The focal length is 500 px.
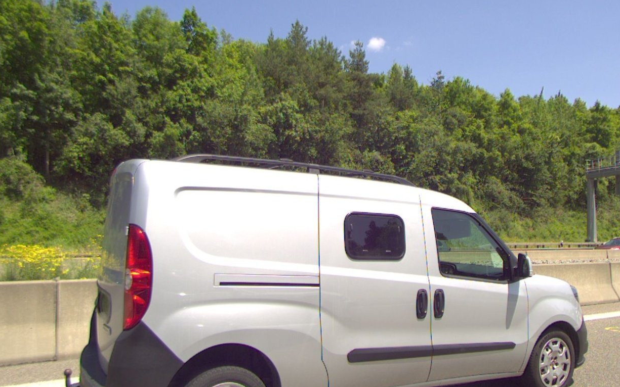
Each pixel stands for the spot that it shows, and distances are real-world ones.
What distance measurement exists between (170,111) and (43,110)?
7.86 m

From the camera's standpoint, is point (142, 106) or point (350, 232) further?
point (142, 106)

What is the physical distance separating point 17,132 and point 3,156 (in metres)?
2.34

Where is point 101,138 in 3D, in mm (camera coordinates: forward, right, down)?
(33952, -13702, -3435)

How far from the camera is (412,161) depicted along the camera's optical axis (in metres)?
44.5

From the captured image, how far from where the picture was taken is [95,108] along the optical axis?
3436cm

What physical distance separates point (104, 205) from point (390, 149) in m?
47.3

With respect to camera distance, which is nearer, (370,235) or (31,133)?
(370,235)

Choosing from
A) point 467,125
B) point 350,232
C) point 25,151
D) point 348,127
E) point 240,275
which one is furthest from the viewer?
point 467,125

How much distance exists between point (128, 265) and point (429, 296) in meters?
2.15

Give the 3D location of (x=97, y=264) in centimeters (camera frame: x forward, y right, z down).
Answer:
(272, -114, 37)

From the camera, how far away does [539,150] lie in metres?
51.9

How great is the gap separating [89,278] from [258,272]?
944 millimetres

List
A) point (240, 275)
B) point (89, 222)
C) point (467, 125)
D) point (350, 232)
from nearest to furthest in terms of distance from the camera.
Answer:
point (89, 222), point (240, 275), point (350, 232), point (467, 125)

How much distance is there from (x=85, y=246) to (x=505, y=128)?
5270 cm

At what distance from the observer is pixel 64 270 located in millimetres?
2662

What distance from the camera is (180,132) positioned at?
119 ft

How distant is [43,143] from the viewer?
112 ft

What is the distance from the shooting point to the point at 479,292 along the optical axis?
13.0 ft

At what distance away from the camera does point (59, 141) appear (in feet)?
113

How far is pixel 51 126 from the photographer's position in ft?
118

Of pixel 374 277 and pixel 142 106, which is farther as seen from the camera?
pixel 142 106

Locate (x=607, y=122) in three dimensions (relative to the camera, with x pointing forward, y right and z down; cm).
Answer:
(6284, 3817, -872)
